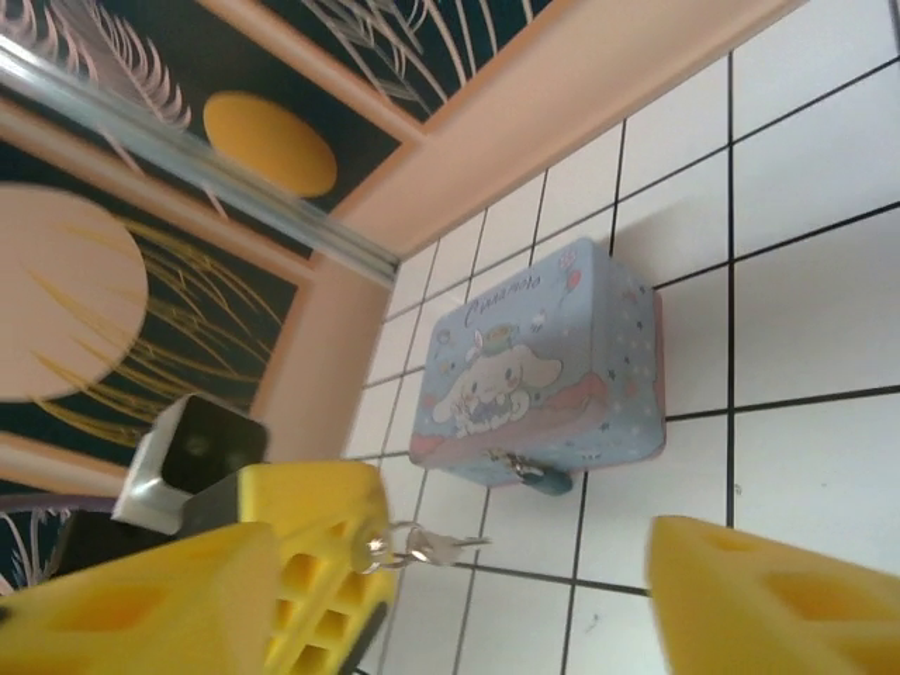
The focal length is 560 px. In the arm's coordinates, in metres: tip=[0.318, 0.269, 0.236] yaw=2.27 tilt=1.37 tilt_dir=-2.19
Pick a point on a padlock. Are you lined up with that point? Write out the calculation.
Padlock: pixel (540, 477)
Spot straight below the gripper: right of the image
Offset right in the image ≈ -0.149 m
Offset up in the image ≈ 0.157 m
Image right, in the arm's axes = (cos(yaw), sin(yaw)) = (cos(2.27), sin(2.27)) = (-0.644, 0.765)
Image up, in the arm's axes = (-sin(yaw), cos(yaw)) = (-0.765, -0.644)
Move = offset right · image right + offset up · image up = -0.149 · (-0.644, 0.765) + 0.157 · (-0.765, -0.644) = (-0.024, -0.215) m
Goal = tip + move = (0.318, 0.269) + (-0.024, -0.215) = (0.294, 0.054) m
Length of the move = √((-0.024)² + (-0.215)²) = 0.216 m
Lined up (within 0.02 m)? 0.216 ≥ 0.02, so no
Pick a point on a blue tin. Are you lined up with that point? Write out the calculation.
Blue tin: pixel (542, 373)
Spot straight below the gripper: right of the image
Offset right in the image ≈ -0.093 m
Offset up in the image ≈ 0.183 m
Image right, in the arm's axes = (cos(yaw), sin(yaw)) = (cos(2.27), sin(2.27)) = (-0.644, 0.765)
Image up, in the arm's axes = (-sin(yaw), cos(yaw)) = (-0.765, -0.644)
Move = offset right · image right + offset up · image up = -0.093 · (-0.644, 0.765) + 0.183 · (-0.765, -0.644) = (-0.080, -0.189) m
Goal = tip + move = (0.318, 0.269) + (-0.080, -0.189) = (0.238, 0.080) m
Length of the move = √((-0.080)² + (-0.189)²) = 0.205 m
Lined up (within 0.02 m)? 0.205 ≥ 0.02, so no
